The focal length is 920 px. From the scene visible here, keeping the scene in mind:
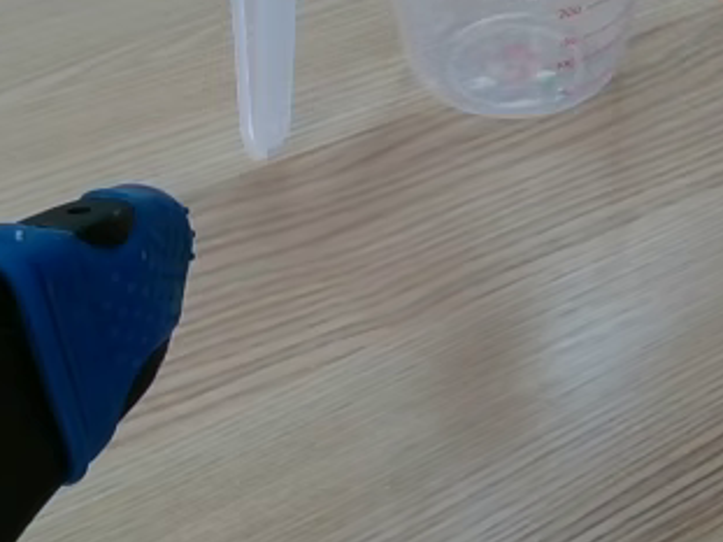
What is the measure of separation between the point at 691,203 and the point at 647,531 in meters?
0.109

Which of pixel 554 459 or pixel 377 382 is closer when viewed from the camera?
pixel 554 459

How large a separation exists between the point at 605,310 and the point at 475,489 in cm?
6.5

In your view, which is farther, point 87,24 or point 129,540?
point 87,24

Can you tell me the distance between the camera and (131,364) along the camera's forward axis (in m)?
0.106

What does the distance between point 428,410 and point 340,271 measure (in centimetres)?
5.5

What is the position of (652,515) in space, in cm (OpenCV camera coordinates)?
(6.8, 5.8, 21.0)

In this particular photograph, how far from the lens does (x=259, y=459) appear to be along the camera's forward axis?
9.23 inches

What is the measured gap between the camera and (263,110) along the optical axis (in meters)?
0.287

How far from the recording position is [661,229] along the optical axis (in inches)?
10.47

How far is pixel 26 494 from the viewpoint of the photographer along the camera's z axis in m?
0.093

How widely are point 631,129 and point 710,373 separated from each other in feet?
0.321

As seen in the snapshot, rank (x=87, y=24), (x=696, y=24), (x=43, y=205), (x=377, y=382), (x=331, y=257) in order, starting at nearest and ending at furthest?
(x=377, y=382)
(x=331, y=257)
(x=43, y=205)
(x=696, y=24)
(x=87, y=24)

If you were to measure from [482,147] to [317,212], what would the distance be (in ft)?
0.192

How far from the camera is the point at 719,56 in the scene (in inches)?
12.41

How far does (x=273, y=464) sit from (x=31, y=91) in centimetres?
18.7

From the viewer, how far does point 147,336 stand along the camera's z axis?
10.7cm

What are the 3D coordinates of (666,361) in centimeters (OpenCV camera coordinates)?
(8.1, 2.4, 23.6)

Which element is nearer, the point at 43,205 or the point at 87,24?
the point at 43,205

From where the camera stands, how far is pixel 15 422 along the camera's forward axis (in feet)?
0.293

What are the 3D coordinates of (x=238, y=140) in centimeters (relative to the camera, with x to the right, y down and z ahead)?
(-4.1, -4.4, 31.5)

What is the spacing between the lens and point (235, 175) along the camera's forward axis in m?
0.304

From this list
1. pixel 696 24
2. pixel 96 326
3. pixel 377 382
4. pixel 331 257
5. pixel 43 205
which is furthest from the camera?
pixel 696 24
